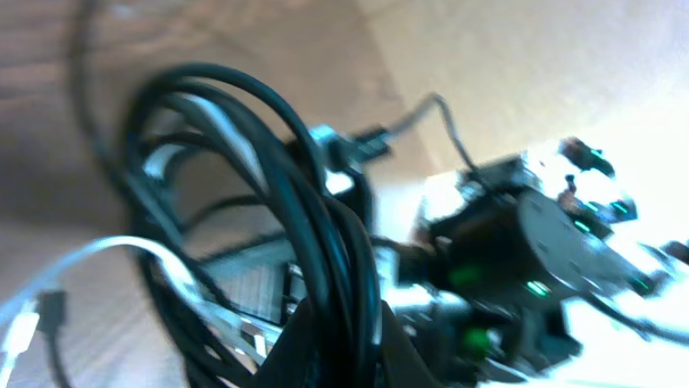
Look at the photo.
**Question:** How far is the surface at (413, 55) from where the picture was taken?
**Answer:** 80.4 centimeters

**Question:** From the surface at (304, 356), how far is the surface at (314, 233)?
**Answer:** 2.7 centimeters

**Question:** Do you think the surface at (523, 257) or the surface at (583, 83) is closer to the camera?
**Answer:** the surface at (523, 257)

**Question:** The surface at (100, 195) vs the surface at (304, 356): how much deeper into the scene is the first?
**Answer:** 21.5 centimeters

